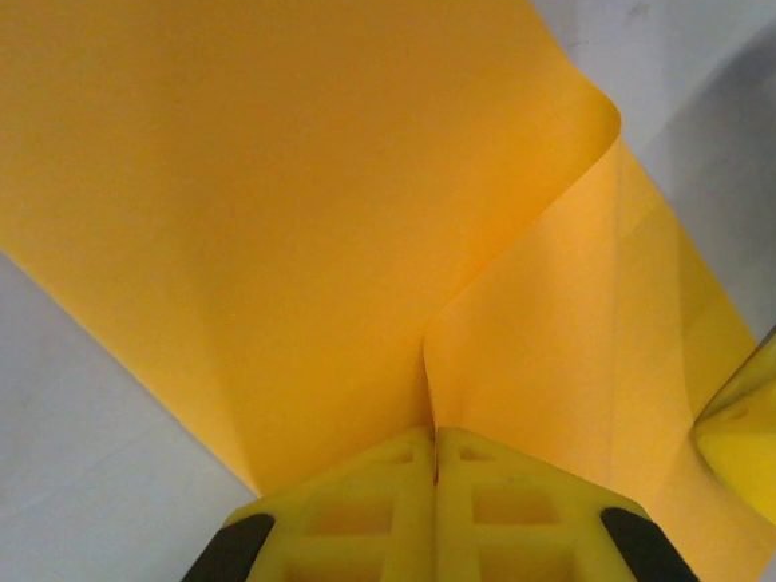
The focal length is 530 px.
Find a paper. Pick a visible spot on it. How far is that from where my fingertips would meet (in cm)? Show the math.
Where the fingertips would meet: at (437, 455), depth ≈ 9.4 cm
Paper: at (272, 146), depth ≈ 8.9 cm
Ahead = object depth - fingertip depth = 8.9 - 9.4 = -0.5 cm
Right of the fingertips ≈ -2.8 cm
Down from the fingertips ≈ -5.4 cm
Straight-line distance = √(ahead² + right² + down²) = √((-0.5)² + (-2.8)² + (-5.4)²) = 6.1 cm
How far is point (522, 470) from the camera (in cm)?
7.4
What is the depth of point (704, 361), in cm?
12.2
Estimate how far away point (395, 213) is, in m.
0.096
